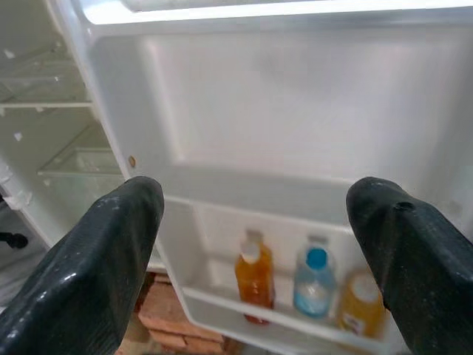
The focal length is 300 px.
Question: Where along the depth axis is the yellow bottle @ 362,305, counting from the camera? In cm, please. Return JSON.
Answer: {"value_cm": 42.5}

Question: How far should the jaws open to grab the orange bottle @ 255,277? In cm, please. Return JSON.
Answer: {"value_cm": 6.0}

Question: I want to know how far the orange bottle @ 255,277 is from the camera. In cm, please. Return JSON.
Answer: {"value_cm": 48.5}

